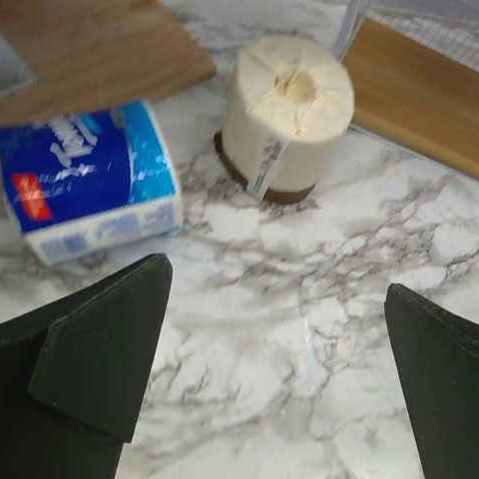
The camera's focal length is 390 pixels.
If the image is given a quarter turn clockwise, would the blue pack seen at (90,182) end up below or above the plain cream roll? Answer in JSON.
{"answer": "above"}
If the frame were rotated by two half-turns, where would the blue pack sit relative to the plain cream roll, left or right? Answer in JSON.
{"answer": "left"}
